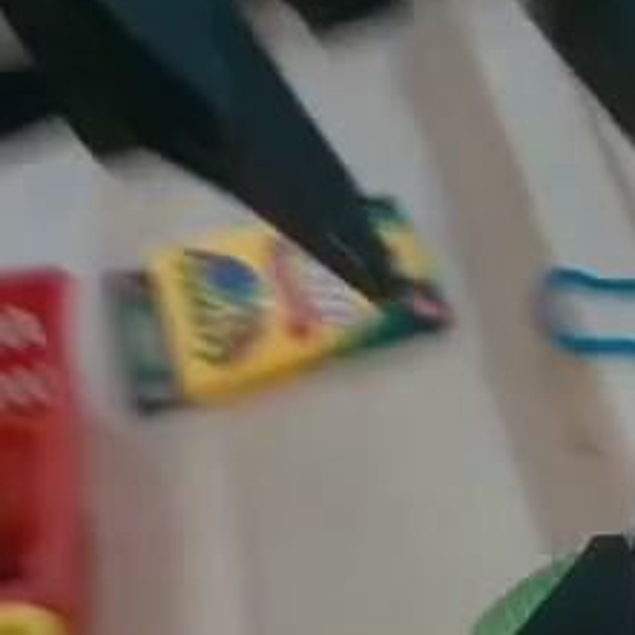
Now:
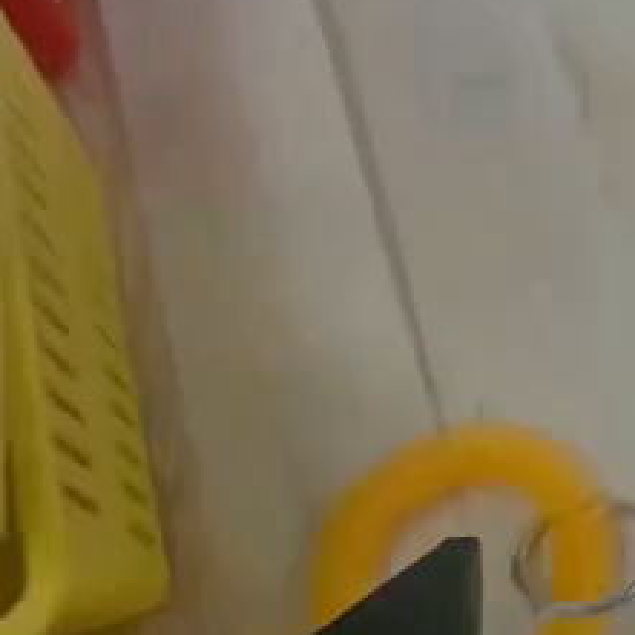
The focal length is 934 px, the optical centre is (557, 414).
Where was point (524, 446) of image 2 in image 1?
out of view
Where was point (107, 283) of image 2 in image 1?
out of view
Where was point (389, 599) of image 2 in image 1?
on the gripper
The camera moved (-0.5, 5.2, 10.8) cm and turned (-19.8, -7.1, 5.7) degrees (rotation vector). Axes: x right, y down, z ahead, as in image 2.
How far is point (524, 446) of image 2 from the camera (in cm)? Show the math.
Same point in image 1: out of view, so can't triangulate
Depth by eye ≈ 16.2 cm
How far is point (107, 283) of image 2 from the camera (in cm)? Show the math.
Same point in image 1: out of view, so can't triangulate
Depth by eye ≈ 16.4 cm
